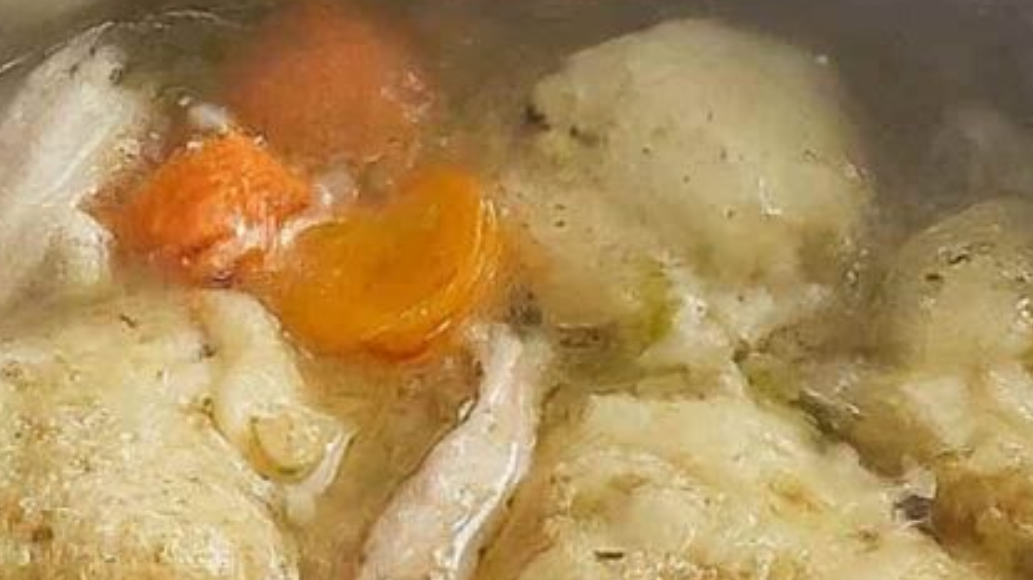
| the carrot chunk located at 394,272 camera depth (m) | 0.55 |
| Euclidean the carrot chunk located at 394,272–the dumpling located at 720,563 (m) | 0.06 |
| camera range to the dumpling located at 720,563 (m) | 0.51 |
